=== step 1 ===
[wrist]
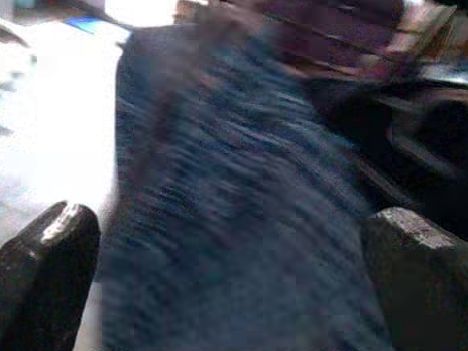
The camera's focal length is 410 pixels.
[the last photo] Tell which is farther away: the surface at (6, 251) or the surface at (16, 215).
The surface at (16, 215)
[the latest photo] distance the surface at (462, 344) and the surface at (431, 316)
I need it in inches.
Around 0.3 inches
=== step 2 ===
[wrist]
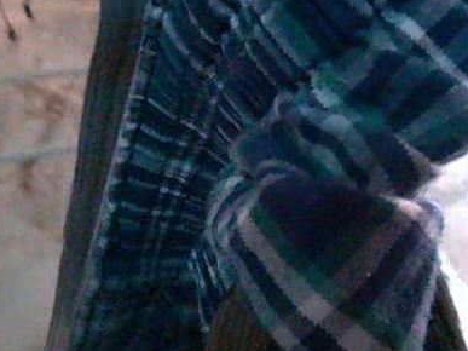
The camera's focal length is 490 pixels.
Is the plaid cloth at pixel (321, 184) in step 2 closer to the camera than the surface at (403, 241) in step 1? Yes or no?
Yes
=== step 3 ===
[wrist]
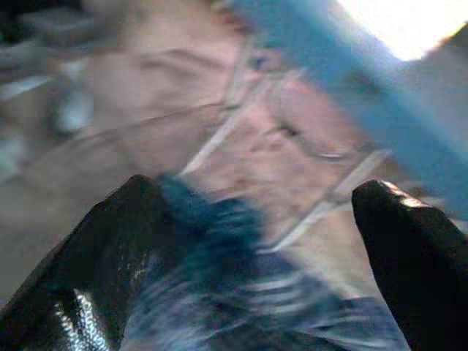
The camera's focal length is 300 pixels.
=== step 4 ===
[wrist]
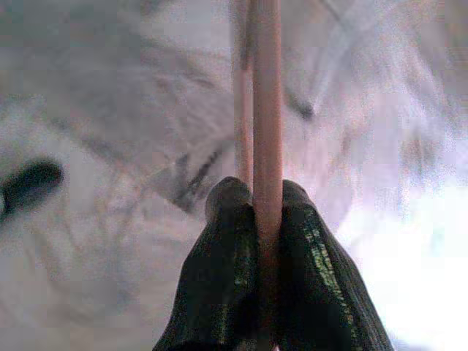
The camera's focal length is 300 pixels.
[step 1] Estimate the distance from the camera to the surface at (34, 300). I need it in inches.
Around 2.5 inches
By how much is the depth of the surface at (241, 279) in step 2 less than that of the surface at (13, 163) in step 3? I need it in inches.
27.8 inches
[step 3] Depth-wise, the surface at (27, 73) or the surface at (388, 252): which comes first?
The surface at (388, 252)
